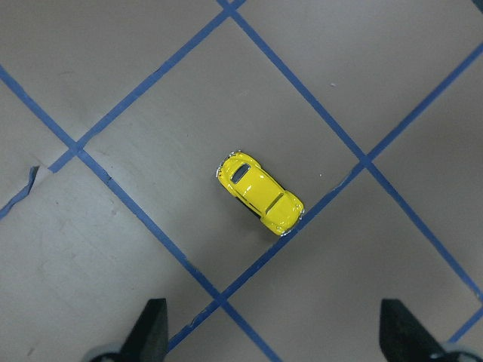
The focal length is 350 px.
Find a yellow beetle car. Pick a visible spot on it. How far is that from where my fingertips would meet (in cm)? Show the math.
Where the fingertips would meet: at (270, 307), depth ≈ 16.0 cm
Yellow beetle car: at (279, 209), depth ≈ 38.6 cm
Ahead = object depth − fingertip depth = 38.6 − 16.0 = 22.6 cm
Right of the fingertips ≈ 2.7 cm
Down from the fingertips ≈ -2.8 cm
Straight-line distance = √(ahead² + right² + down²) = √(22.6² + 2.7² + (-2.8)²) = 22.9 cm
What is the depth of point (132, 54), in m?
0.40
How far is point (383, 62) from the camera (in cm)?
42.7
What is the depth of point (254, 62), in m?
0.41
